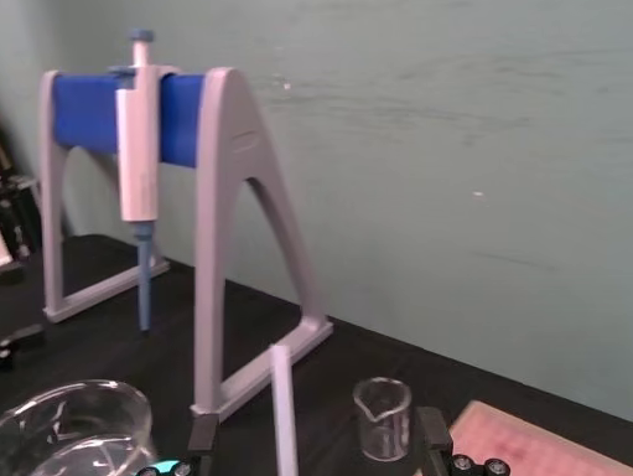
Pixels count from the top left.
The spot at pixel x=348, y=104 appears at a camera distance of 72.9 cm.
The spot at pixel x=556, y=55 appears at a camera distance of 54.3 cm.
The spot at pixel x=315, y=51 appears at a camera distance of 72.7 cm.
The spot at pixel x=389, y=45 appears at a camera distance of 65.4 cm.
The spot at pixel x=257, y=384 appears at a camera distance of 42.5 cm.
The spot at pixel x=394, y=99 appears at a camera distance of 68.0 cm.
